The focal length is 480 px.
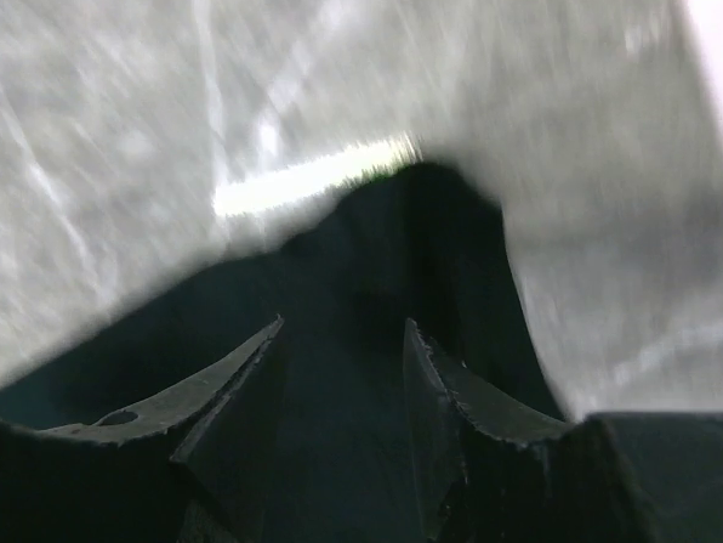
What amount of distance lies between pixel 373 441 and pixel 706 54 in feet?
0.669

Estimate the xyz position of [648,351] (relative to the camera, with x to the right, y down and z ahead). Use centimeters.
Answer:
(10.8, 3.0, 17.8)

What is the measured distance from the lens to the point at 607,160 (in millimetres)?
167

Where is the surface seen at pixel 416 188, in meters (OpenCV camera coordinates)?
(0.022, -0.033, 0.194)

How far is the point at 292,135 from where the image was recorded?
0.207 meters

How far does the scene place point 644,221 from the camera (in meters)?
0.168

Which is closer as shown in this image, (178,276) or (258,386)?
(258,386)

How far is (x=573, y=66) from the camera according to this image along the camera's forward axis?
6.44 inches

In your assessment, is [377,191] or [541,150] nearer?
[541,150]

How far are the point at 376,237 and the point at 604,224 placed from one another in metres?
0.088

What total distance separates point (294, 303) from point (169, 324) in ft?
0.267

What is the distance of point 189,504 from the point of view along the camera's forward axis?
0.068 m

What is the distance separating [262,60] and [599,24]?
5.14 inches

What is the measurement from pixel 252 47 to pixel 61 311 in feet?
0.667

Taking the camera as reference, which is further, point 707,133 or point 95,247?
point 95,247

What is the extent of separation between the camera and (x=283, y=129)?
208 millimetres

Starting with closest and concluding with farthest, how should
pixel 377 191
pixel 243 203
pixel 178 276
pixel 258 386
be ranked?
pixel 258 386 < pixel 377 191 < pixel 243 203 < pixel 178 276

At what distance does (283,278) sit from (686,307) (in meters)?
0.165

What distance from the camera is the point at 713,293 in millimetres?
166

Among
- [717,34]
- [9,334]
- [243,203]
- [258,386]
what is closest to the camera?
[258,386]

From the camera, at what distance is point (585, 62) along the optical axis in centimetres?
16.2

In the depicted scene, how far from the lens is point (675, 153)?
0.159 m

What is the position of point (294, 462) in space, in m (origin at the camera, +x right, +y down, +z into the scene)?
(-0.036, 0.101, 0.253)
